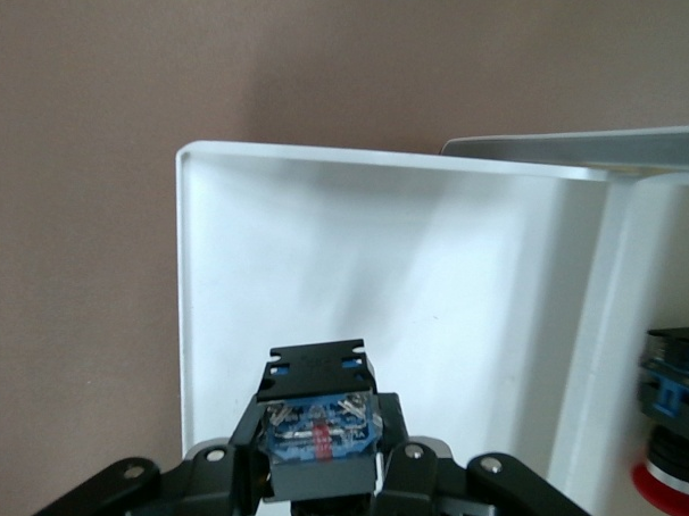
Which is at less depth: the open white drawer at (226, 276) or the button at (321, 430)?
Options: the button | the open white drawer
the button
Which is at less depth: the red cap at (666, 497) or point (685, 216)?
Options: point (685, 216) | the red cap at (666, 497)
point (685, 216)
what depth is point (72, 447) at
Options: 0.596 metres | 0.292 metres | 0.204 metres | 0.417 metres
0.292 metres
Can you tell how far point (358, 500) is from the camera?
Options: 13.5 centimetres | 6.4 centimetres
13.5 centimetres
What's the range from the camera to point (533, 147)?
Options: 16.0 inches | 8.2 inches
8.2 inches
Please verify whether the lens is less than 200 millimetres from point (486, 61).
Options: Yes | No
No
